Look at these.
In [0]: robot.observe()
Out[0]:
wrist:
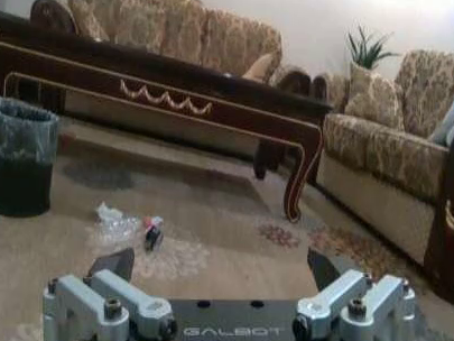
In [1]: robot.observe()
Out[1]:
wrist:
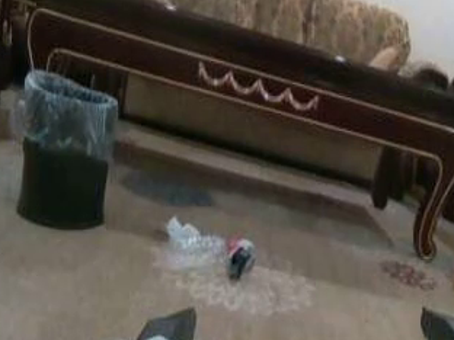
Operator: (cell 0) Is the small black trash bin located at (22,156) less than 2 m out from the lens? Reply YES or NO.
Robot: YES
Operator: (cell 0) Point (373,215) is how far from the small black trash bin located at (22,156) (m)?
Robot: 1.77
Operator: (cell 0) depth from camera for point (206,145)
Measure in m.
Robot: 2.97
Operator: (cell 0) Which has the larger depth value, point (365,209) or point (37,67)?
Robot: point (365,209)
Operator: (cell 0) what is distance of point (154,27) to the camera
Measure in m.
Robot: 3.16
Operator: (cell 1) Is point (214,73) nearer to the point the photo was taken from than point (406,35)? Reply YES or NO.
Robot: YES
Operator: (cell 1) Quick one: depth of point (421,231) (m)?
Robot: 1.76
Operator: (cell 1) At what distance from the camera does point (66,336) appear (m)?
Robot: 0.87
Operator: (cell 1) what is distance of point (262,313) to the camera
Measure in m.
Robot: 1.10
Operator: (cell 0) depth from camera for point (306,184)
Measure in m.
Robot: 2.78
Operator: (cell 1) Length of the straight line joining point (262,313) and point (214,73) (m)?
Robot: 0.82
